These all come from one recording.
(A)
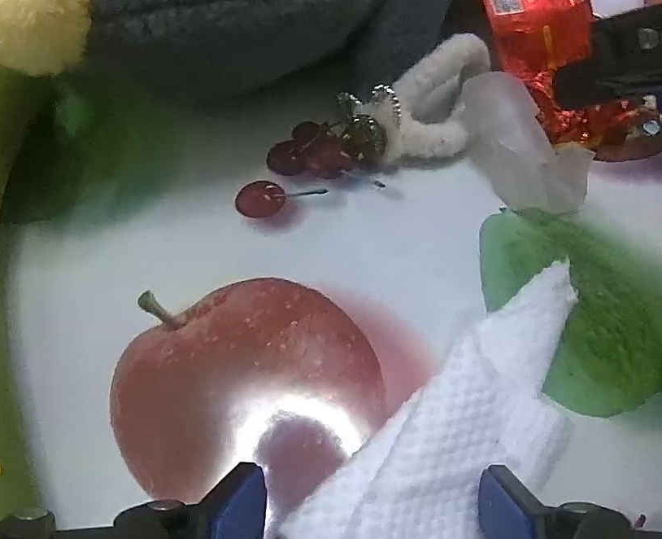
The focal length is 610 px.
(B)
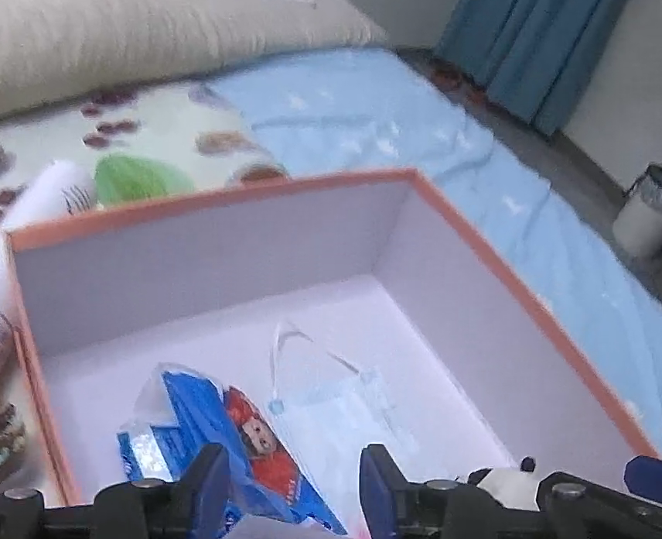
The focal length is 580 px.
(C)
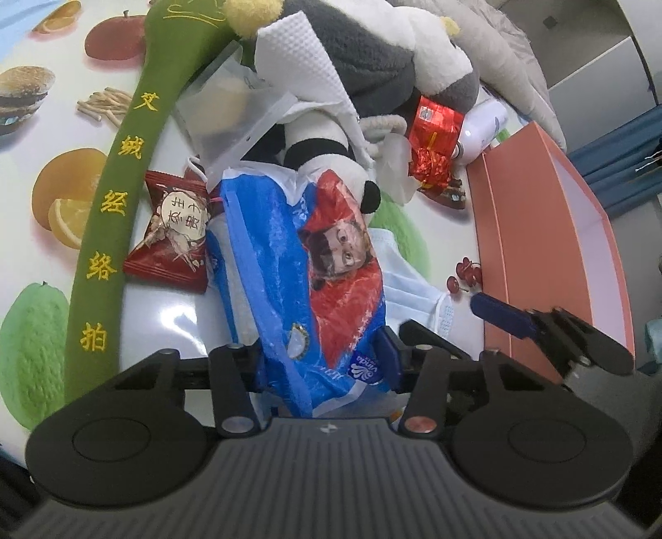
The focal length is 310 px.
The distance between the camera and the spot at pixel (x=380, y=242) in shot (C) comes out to 22.4 cm.
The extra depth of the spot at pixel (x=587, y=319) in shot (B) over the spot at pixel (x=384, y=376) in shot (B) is 13.8 cm.
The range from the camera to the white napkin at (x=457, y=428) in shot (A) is 15.8 cm.
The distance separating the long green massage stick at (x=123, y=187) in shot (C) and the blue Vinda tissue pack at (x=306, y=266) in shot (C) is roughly 11.4 cm.
